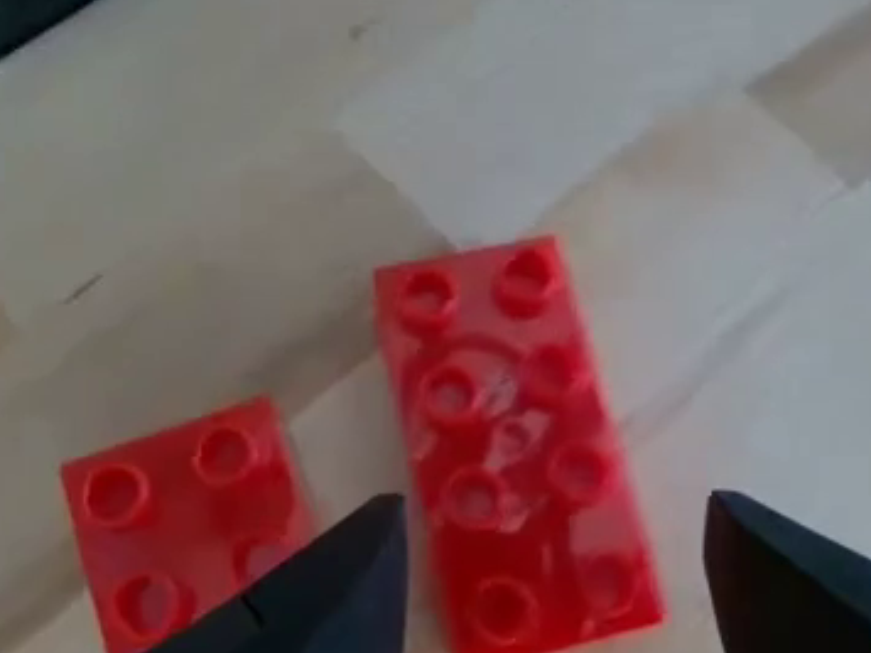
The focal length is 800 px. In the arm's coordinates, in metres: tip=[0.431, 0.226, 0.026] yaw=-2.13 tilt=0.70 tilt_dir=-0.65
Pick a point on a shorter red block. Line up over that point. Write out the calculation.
Shorter red block: pixel (521, 457)
Spot straight below the gripper: (558, 534)
Gap right in the picture ≈ -0.005 m
Gap up in the picture ≈ 0.012 m
Picture right, in the arm's axes = (cos(yaw), sin(yaw)) = (cos(-2.13), sin(-2.13)) = (-0.531, -0.848)
Picture up, in the arm's axes = (-sin(yaw), cos(yaw)) = (0.848, -0.531)
Move = gap right * picture right + gap up * picture up = -0.005 * (-0.531, -0.848) + 0.012 * (0.848, -0.531) = (0.013, -0.002) m
Goal = tip + move = (0.431, 0.226) + (0.013, -0.002) = (0.444, 0.224) m
Distance to move = sqrt(0.013^2 + (-0.002)^2) = 0.013 m
Lined up to begin with (within 0.02 m)? 0.013 < 0.02, so yes
